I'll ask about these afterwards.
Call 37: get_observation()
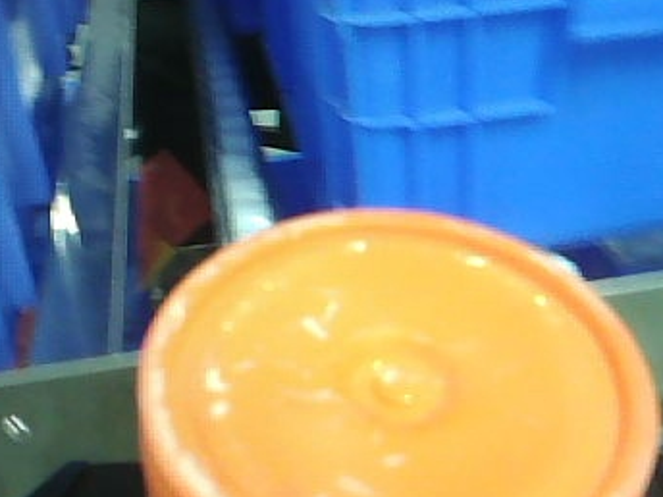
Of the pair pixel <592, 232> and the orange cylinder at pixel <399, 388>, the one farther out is pixel <592, 232>.
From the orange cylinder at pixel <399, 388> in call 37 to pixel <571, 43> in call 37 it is 37 centimeters.
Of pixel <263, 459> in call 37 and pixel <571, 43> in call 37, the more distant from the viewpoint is pixel <571, 43> in call 37.
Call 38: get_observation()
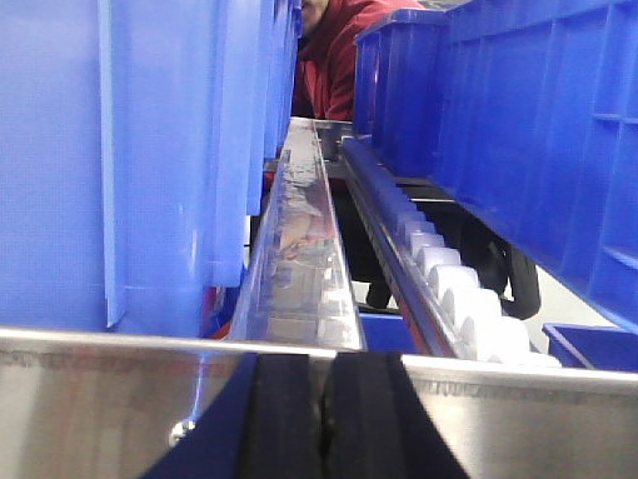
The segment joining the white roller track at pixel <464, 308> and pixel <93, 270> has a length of 14 centimeters.
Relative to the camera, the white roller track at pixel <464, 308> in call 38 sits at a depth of 24 centimeters.
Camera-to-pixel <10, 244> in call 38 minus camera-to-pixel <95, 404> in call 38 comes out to 9 centimeters.
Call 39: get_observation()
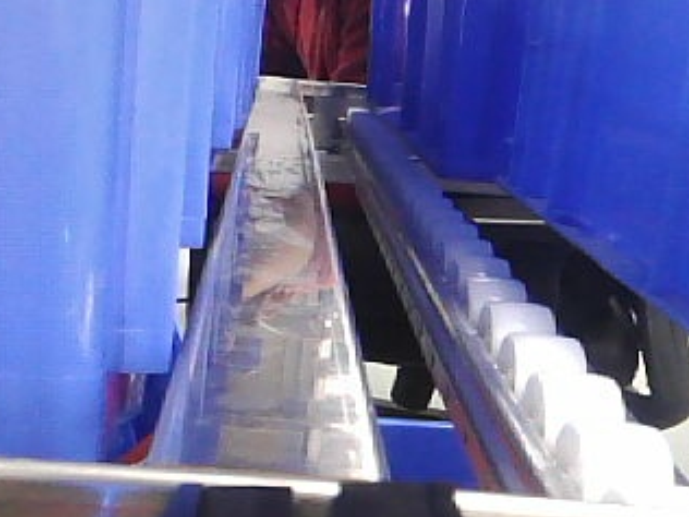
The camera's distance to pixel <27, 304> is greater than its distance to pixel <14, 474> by 10 centimeters.
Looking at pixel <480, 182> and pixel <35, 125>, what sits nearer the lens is pixel <35, 125>.
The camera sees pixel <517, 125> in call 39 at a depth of 64 centimeters.
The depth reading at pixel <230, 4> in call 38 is 22 centimeters.
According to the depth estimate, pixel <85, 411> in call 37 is 41 centimeters from the camera.
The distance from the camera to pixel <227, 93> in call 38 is 23 centimeters.
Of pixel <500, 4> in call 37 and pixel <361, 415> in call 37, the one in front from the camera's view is pixel <361, 415> in call 37.
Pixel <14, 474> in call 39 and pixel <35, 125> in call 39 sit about 10 centimeters from each other.
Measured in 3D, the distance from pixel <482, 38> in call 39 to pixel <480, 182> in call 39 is 11 centimeters.
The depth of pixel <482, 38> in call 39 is 65 centimeters.
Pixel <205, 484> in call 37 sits 8 centimeters from the camera.
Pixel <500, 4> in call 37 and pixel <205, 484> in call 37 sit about 36 centimeters from each other.
